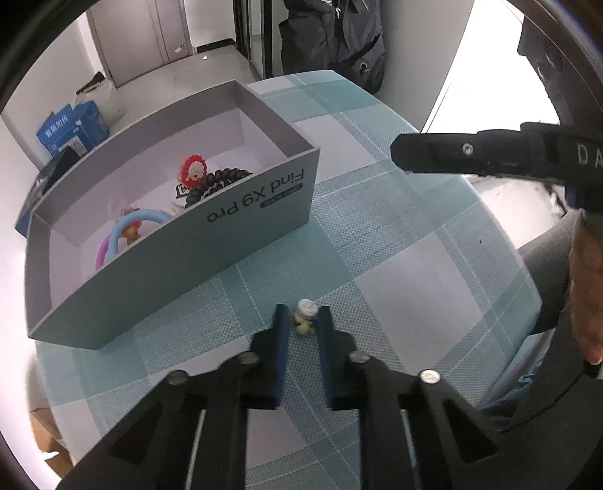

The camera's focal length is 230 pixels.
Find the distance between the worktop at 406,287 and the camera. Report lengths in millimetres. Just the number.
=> 135
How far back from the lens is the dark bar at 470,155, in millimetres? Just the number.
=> 68
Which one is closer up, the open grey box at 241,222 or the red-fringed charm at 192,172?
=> open grey box
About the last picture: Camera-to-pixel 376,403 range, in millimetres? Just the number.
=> 54
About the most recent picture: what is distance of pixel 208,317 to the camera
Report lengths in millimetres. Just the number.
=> 123
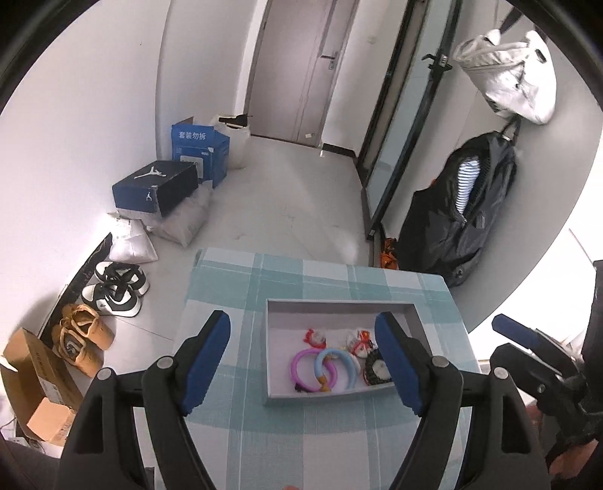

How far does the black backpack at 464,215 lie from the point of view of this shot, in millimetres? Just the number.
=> 439
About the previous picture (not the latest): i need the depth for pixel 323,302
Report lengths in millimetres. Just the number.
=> 130
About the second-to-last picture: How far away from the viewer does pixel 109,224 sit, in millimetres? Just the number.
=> 140
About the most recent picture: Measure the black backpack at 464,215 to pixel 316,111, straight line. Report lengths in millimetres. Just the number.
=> 2090
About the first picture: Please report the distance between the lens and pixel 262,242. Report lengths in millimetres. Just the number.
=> 135
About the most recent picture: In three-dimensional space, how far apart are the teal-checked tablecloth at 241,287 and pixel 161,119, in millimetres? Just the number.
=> 1168
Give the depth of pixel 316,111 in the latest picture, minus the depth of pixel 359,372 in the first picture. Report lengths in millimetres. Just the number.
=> 1930
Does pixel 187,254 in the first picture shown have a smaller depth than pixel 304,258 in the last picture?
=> Yes
